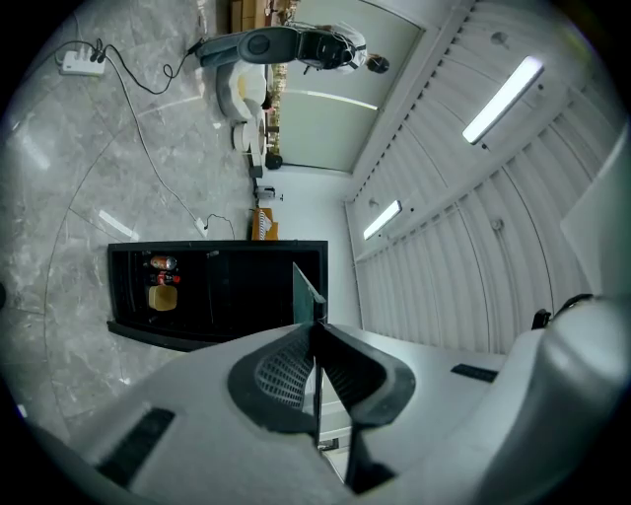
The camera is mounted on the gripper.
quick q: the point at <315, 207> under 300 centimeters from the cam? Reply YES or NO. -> NO
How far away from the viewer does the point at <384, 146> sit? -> Around 258.8 centimeters
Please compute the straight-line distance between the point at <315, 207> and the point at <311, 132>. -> Around 196.0 centimeters
